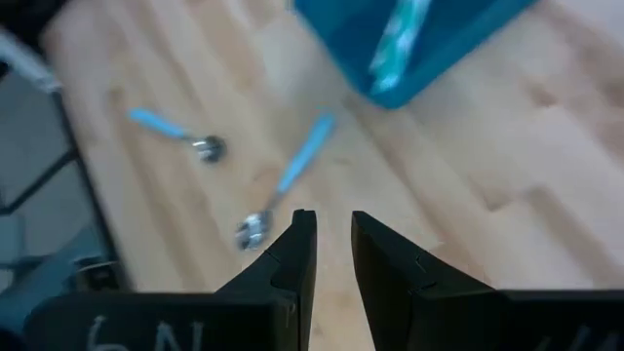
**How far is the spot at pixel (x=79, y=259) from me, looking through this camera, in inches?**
14 inches.

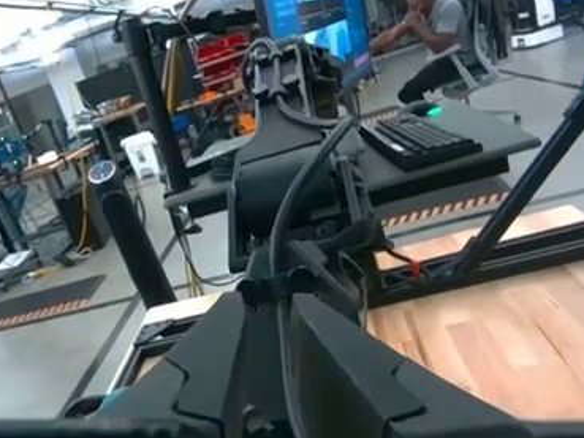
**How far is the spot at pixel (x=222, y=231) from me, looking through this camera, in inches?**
153 inches.

